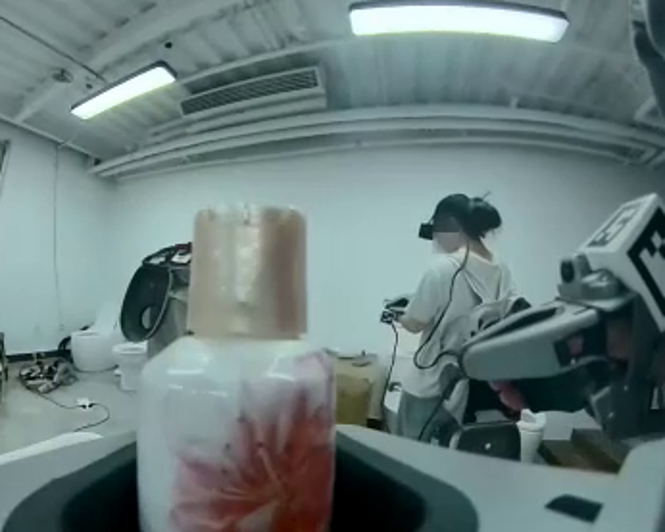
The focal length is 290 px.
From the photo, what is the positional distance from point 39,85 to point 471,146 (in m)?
3.911

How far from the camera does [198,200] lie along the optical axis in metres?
2.923

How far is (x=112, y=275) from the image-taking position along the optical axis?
3.072 meters

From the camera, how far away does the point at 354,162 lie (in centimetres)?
268.2

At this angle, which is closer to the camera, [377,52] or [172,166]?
[377,52]

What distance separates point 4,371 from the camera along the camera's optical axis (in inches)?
56.79

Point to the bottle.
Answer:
(241, 463)

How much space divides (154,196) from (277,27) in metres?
2.406

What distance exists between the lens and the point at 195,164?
2890 mm

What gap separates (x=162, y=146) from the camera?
252.1 centimetres

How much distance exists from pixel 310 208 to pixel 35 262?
3.101 meters

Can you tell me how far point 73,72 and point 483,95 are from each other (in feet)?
10.782

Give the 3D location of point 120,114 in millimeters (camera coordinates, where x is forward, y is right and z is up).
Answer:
(2309, -2065, 1673)

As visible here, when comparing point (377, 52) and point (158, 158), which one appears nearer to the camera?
point (377, 52)

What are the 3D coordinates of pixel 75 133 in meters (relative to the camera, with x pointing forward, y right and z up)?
(2.347, -2.792, 1.661)

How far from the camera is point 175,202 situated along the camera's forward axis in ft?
9.774

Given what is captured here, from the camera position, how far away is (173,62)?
1815 mm

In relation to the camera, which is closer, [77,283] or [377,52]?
[377,52]
